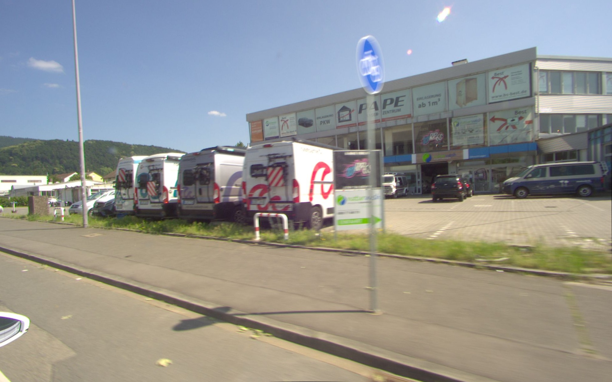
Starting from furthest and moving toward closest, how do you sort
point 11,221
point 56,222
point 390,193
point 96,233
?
point 390,193 > point 11,221 > point 56,222 > point 96,233

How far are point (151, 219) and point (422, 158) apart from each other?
79.5ft

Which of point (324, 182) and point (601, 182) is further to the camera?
point (601, 182)

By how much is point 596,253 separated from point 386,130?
29351 mm

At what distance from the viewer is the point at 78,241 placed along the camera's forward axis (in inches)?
361

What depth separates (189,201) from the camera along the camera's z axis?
10435 mm

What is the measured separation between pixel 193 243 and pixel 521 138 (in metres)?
27.0

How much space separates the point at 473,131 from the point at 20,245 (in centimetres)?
2958

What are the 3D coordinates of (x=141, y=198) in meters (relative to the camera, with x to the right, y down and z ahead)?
(-6.40, 0.06, 12.15)

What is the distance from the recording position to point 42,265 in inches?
273

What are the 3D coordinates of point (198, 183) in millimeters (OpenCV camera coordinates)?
(-3496, -405, 10092)

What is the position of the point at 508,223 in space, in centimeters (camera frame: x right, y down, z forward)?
(598, 78, 927)

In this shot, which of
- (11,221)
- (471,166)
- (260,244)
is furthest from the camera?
(471,166)

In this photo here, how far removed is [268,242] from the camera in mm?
7506

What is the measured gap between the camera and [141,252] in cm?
733

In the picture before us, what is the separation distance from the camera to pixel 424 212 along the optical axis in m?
14.0

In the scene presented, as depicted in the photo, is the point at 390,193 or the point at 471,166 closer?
the point at 390,193

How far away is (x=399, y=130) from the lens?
3243 cm

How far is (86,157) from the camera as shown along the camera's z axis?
1265 cm

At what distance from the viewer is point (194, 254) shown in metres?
6.84

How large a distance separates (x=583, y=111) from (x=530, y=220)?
2522cm

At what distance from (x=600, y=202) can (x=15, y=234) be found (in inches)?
954
